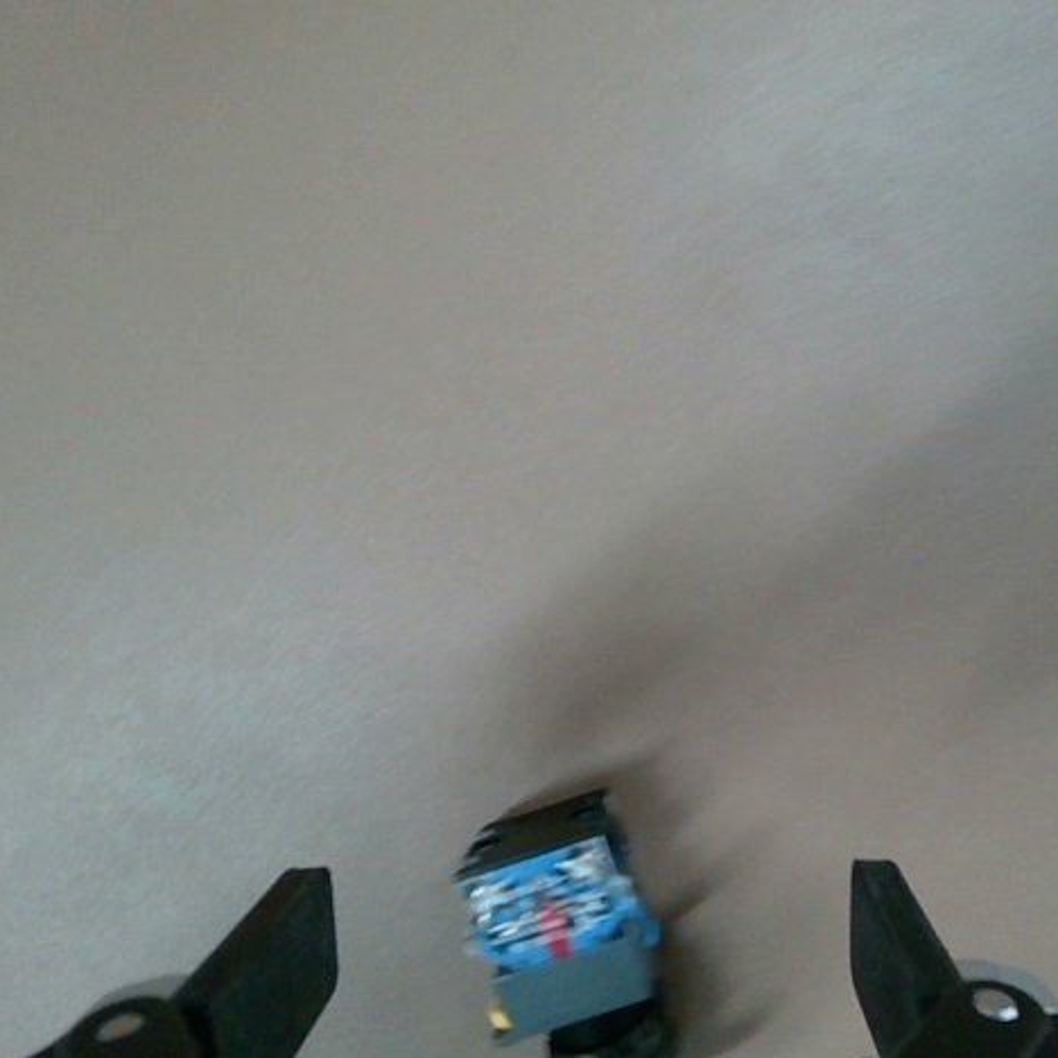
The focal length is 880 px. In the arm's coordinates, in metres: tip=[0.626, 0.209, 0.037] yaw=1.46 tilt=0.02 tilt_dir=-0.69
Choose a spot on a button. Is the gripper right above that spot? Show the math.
Button: pixel (564, 916)
Going straight down, the gripper lands at: (608, 819)
Error right in the image ≈ -0.009 m
Error up in the image ≈ -0.017 m
Image right, in the arm's axes = (cos(yaw), sin(yaw)) = (cos(1.46), sin(1.46)) = (0.111, 0.994)
Image up, in the arm's axes = (-sin(yaw), cos(yaw)) = (-0.994, 0.111)
Move = error right * image right + error up * image up = -0.009 * (0.111, 0.994) + (-0.017) * (-0.994, 0.111) = (0.016, -0.011) m
Goal = tip + move = (0.626, 0.209) + (0.016, -0.011) = (0.642, 0.198) m
Length of the move = sqrt(0.016^2 + (-0.011)^2) = 0.019 m
Lined up (within 0.02 m)? 0.019 < 0.02, so yes
